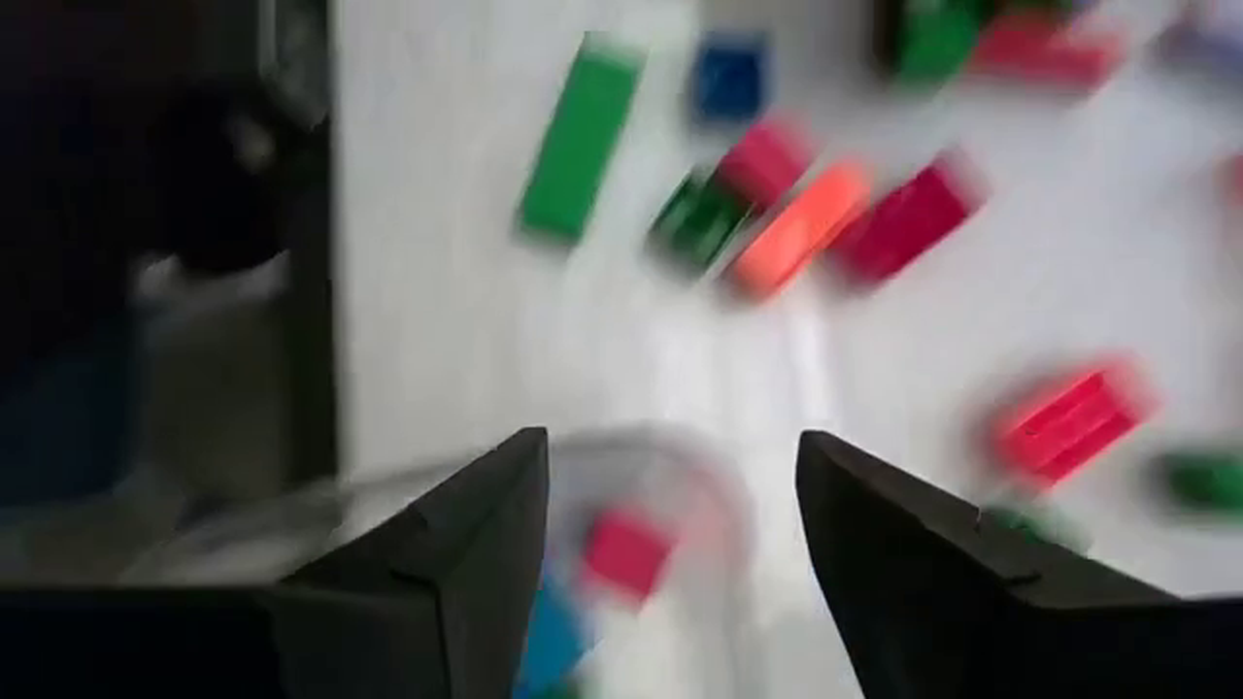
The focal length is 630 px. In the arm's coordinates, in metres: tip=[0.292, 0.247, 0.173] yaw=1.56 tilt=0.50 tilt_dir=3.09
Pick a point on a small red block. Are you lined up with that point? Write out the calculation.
Small red block: pixel (628, 550)
Where the gripper would land: (635, 446)
Offset right in the image ≈ -0.005 m
Offset up in the image ≈ -0.040 m
Image right, in the arm's axes = (cos(yaw), sin(yaw)) = (cos(1.56), sin(1.56)) = (0.011, 1.000)
Image up, in the arm's axes = (-sin(yaw), cos(yaw)) = (-1.000, 0.011)
Move = offset right * image right + offset up * image up = -0.005 * (0.011, 1.000) + (-0.040) * (-1.000, 0.011) = (0.040, -0.005) m
Target = tip + move = (0.292, 0.247) + (0.040, -0.005) = (0.332, 0.242) m
Length of the move = sqrt(0.040^2 + (-0.005)^2) = 0.040 m
Lined up (within 0.02 m)? 0.040 >= 0.02, so no
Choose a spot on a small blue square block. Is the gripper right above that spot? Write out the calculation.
Small blue square block: pixel (727, 84)
Where the gripper would land: (635, 446)
Offset right in the image ≈ 0.039 m
Offset up in the image ≈ 0.161 m
Image right, in the arm's axes = (cos(yaw), sin(yaw)) = (cos(1.56), sin(1.56)) = (0.011, 1.000)
Image up, in the arm's axes = (-sin(yaw), cos(yaw)) = (-1.000, 0.011)
Move = offset right * image right + offset up * image up = 0.039 * (0.011, 1.000) + 0.161 * (-1.000, 0.011) = (-0.161, 0.041) m
Target = tip + move = (0.292, 0.247) + (-0.161, 0.041) = (0.131, 0.288) m
Length of the move = sqrt((-0.161)^2 + 0.041^2) = 0.166 m
Lined up (within 0.02 m)? 0.166 >= 0.02, so no
